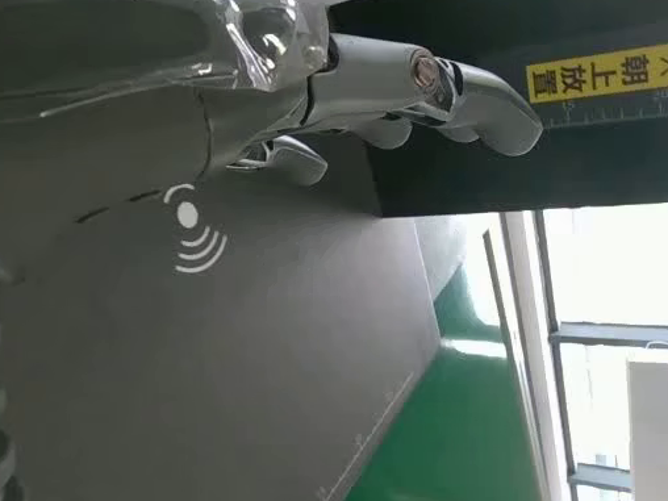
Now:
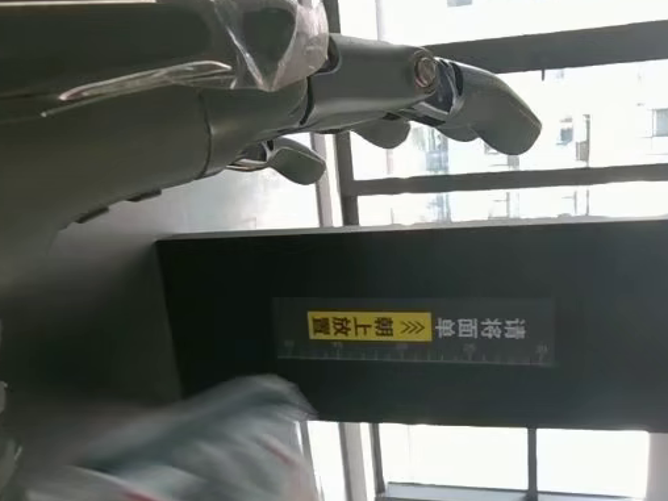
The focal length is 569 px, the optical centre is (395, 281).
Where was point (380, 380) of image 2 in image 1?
[627, 147]
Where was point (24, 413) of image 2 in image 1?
[222, 197]
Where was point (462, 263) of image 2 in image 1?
out of view
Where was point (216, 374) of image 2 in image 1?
[414, 165]
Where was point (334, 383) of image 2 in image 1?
[563, 158]
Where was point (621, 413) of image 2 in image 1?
out of view
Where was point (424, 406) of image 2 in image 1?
out of view
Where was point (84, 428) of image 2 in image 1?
[285, 221]
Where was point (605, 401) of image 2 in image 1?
out of view
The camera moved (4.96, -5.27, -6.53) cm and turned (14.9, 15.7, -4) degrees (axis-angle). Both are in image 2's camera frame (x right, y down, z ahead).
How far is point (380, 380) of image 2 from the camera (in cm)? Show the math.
In image 1: (627, 147)
Lens distortion: small
With the camera's turn undone = (627, 147) rotated by (-14.9, -15.7, 4) degrees = (459, 312)
Disparity in x = 459 − 380 = 79 px
Pixels from centre = 459 − 395 = 64 px
Depth = (focal length × move right − pixels from centre × move ahead) / disparity = (569 × 4.96 − 64 × (-6.53)) / 79 = (2822.24 − (-417.92)) / 79 = 3240.16 / 79 = 41.0 cm
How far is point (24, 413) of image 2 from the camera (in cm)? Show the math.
In image 1: (222, 197)
Lens distortion: small
With the camera's turn undone = (222, 197) rotated by (-14.9, -15.7, 4) degrees = (35, 326)
Disparity in y = 326 − 413 = -87 px
Pixels from centre = 326 − 281 = 45 px
Depth = (focal length × move down − pixels from centre × move ahead) / disparity = (569 × (-5.27) − 45 × (-6.53)) / (-87) = (-2998.63 − (-293.85)) / (-87) = -2704.78 / (-87) = 31.1 cm
